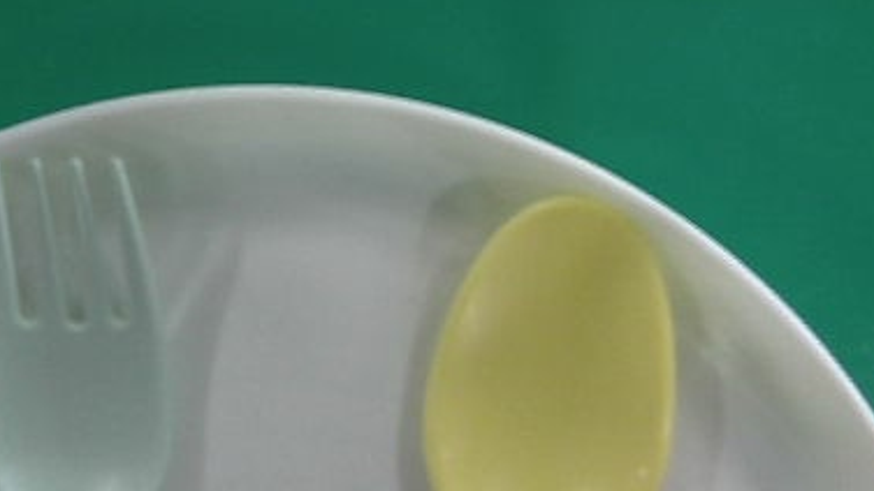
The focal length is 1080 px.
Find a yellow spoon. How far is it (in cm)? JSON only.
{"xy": [552, 399], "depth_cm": 14.8}
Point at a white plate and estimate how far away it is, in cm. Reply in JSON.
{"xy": [288, 258], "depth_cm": 15.7}
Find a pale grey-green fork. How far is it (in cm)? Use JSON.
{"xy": [66, 422], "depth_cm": 15.3}
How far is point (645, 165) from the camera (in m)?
0.161
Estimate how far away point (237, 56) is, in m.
0.158
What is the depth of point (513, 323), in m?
0.149
